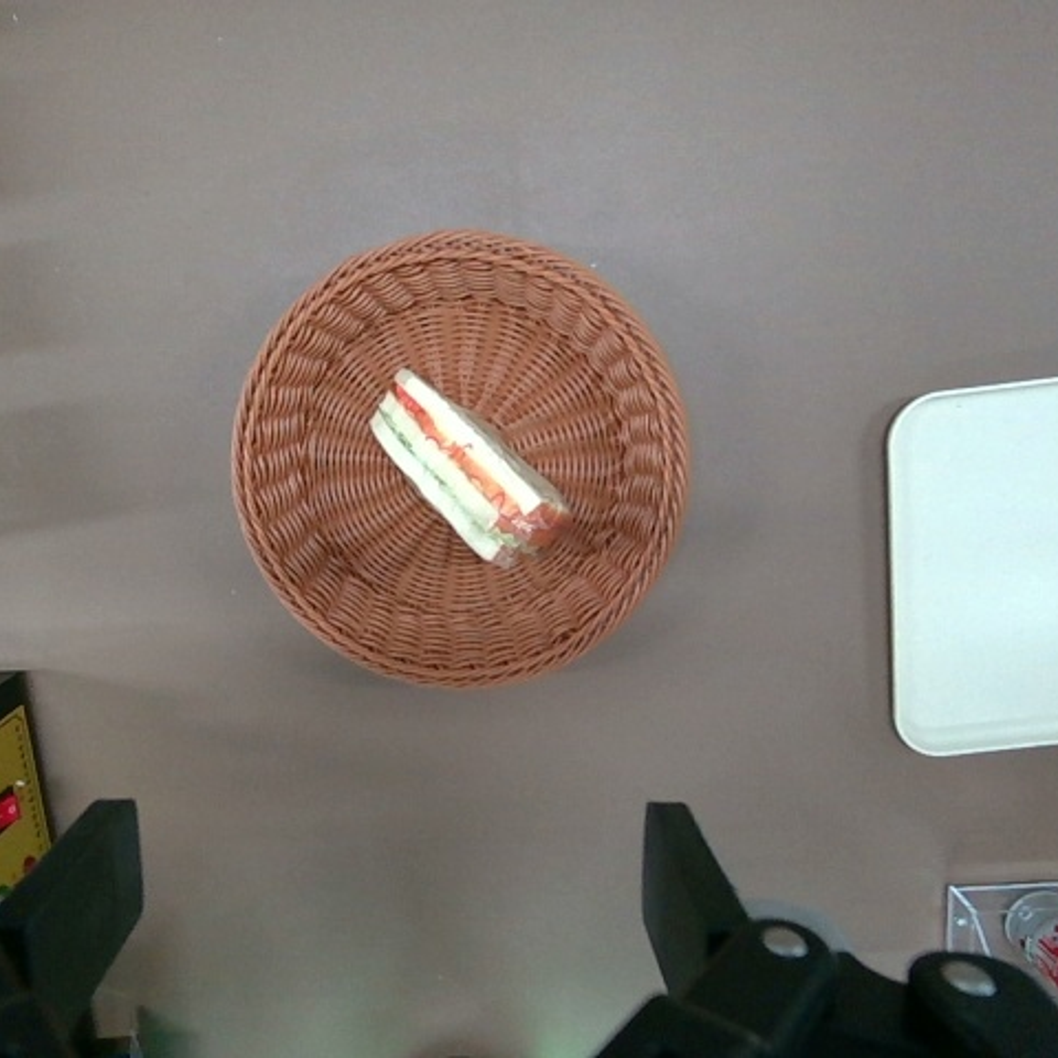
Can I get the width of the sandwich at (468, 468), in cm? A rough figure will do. 6
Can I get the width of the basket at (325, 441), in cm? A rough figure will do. 29
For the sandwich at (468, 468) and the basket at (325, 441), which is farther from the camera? basket
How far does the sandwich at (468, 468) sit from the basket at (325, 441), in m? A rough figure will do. 0.14
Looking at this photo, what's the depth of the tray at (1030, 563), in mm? 598
